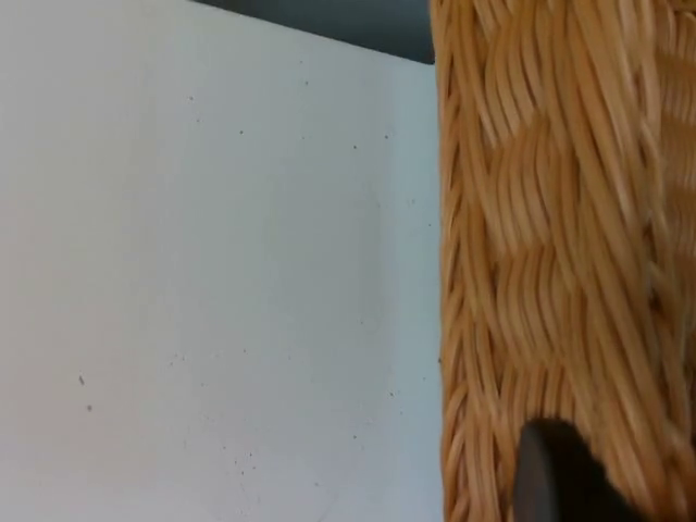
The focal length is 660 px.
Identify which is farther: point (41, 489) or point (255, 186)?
point (255, 186)

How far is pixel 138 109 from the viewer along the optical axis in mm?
294

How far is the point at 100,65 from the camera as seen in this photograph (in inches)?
11.27

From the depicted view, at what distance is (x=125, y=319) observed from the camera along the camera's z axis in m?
0.277

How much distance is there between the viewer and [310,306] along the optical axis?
13.26 inches

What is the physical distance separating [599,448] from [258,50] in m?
0.283

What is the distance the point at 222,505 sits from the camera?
0.292m

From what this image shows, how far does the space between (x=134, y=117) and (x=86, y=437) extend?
0.135 m

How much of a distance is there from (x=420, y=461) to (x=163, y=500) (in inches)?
5.84

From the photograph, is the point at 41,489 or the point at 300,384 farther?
the point at 300,384

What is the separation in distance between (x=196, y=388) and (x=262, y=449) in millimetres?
44

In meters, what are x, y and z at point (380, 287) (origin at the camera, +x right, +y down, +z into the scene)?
(0.016, 0.008, 0.369)

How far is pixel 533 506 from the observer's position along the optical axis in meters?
0.107

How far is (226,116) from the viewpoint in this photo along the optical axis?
0.322 metres

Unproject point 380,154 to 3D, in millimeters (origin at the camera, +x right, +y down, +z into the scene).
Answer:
(16, -68, 384)

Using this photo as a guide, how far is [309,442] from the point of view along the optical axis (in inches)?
12.80

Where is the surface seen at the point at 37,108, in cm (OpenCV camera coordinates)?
(-12.4, -6.5, 26.7)

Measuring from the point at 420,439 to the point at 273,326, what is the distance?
113 millimetres

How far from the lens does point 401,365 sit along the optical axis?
1.216 ft

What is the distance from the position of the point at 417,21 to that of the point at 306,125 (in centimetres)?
14.9
